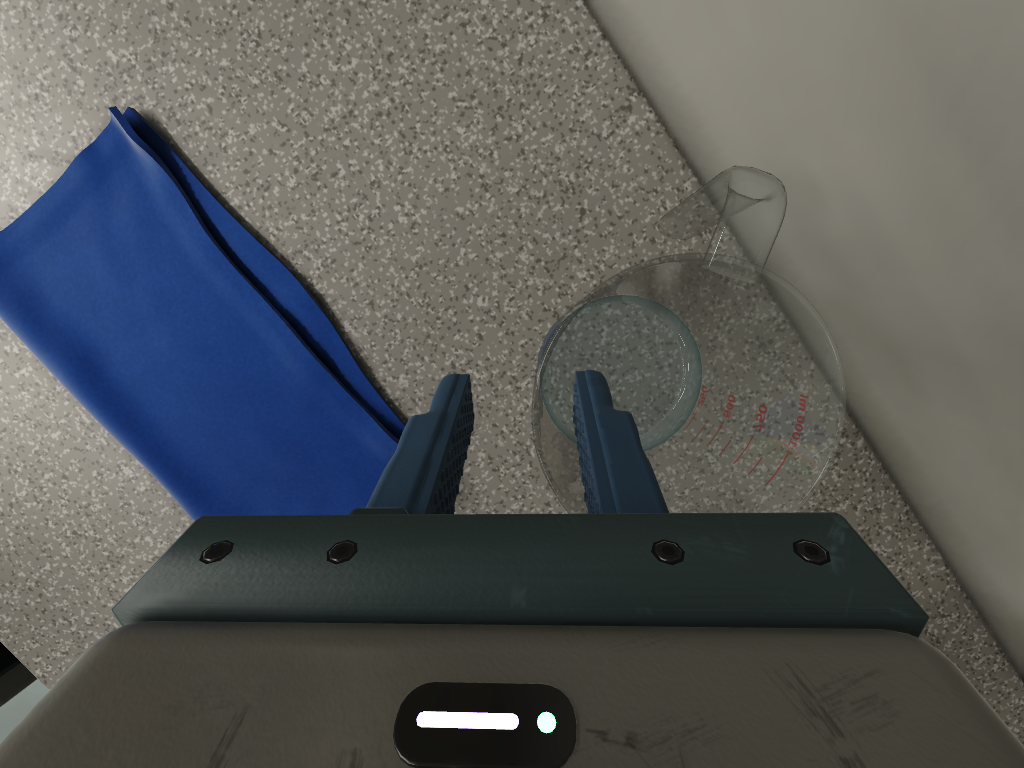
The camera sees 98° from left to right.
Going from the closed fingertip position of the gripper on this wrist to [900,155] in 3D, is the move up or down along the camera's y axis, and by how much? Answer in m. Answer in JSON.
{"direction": "up", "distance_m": 0.091}

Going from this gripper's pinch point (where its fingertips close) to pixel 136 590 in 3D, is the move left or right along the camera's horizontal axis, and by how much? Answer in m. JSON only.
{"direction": "left", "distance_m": 0.059}

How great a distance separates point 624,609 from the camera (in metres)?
0.059

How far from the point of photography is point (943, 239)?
0.176 m

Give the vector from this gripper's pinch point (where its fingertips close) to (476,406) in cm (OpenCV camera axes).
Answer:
(-2.9, 1.1, 15.4)

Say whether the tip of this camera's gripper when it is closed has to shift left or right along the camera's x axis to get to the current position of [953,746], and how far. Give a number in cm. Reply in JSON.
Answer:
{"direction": "right", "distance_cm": 3.9}

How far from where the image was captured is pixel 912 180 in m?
0.172

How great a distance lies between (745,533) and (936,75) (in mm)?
173

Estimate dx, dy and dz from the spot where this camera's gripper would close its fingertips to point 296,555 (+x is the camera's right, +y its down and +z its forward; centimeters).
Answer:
(-3.8, 2.3, -9.3)

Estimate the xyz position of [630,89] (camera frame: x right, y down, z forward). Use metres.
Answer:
(0.076, -0.189, 0.288)

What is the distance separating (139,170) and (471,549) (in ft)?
1.169

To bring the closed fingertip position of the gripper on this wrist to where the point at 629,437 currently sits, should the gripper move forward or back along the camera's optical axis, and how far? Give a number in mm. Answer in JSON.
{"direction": "back", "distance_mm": 46}

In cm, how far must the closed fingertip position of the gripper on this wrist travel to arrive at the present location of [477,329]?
15.5

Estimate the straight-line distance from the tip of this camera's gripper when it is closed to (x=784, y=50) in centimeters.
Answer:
17.9

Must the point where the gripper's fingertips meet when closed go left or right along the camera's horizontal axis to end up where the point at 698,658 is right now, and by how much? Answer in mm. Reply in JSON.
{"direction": "right", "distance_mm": 18}

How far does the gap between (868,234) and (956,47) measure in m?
0.085

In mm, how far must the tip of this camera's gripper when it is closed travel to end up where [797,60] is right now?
177

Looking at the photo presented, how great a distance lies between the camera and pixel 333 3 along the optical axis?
281 mm

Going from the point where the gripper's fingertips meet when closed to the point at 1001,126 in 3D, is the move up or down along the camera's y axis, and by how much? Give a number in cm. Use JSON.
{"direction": "up", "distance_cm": 8.3}

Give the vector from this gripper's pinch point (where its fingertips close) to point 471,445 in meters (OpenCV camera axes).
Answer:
(-0.033, 0.040, 0.158)
